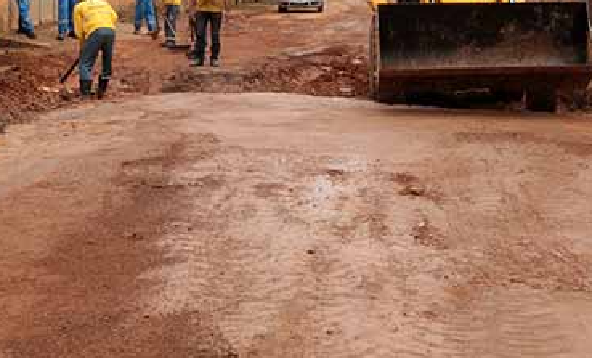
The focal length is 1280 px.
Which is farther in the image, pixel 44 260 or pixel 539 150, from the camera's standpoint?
pixel 539 150

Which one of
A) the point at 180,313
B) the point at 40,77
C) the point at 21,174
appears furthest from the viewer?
the point at 40,77

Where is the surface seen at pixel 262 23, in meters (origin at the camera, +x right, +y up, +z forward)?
(-0.91, 4.23, 34.66)

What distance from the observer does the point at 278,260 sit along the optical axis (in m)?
7.53

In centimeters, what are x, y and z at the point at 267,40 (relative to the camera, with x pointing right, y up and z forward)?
(-62, 297, 2748)

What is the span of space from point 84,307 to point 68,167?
12.9 ft

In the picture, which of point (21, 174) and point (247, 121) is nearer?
point (21, 174)

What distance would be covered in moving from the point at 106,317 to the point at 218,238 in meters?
1.71

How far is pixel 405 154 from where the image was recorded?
11274 millimetres

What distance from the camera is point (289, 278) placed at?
715cm

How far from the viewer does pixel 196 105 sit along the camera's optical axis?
1460 cm

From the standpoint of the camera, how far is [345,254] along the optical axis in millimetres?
7691

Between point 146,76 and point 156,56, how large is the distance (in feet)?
10.9

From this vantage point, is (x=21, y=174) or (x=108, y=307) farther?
(x=21, y=174)

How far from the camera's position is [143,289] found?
6891 millimetres

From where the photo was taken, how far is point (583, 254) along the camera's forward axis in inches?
309

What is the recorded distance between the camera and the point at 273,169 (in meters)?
10.4

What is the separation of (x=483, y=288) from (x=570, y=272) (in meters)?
0.68

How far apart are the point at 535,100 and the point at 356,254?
7.87 m

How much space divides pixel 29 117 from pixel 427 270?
7.80 metres

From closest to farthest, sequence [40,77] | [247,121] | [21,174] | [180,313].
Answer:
1. [180,313]
2. [21,174]
3. [247,121]
4. [40,77]

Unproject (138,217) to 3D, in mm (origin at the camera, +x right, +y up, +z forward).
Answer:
(-1042, -253, 8581)

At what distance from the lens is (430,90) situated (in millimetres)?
14675
